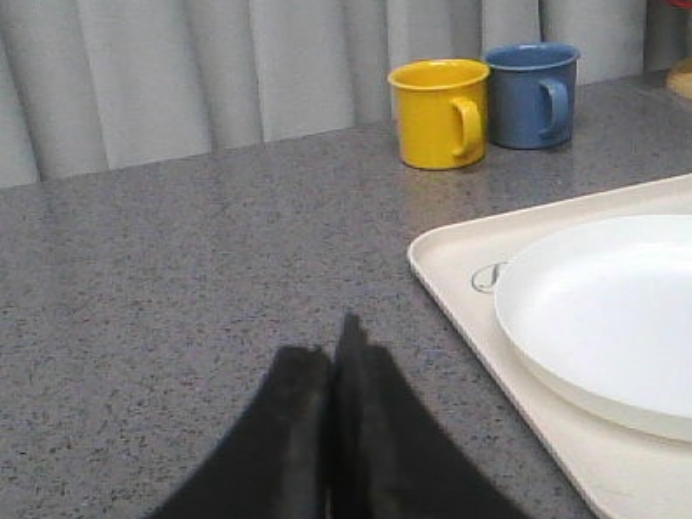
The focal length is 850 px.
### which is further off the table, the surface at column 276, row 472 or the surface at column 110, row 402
surface at column 276, row 472

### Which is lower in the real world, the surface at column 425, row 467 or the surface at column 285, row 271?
surface at column 285, row 271

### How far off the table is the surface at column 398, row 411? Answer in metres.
0.186

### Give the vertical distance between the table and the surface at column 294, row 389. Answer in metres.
0.186

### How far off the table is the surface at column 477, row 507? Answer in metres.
0.190

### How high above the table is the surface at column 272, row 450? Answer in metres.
0.190

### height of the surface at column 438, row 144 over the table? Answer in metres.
0.022

